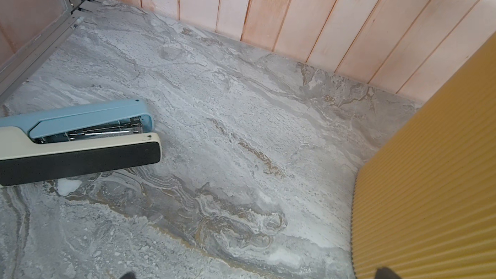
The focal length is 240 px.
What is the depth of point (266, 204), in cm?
27.9
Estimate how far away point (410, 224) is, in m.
0.195
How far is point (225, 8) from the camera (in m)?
0.421
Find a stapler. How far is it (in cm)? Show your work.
Pixel: (75, 141)
Edges: (51, 110), (61, 177)
Span in the image = √((61 − 51)² + (177 − 110)²) = 68 px
True span ≈ 6.1 cm
Distance from the camera = focal length × true span ÷ span in the image = 240 × 6.1 ÷ 68 = 21.5 cm
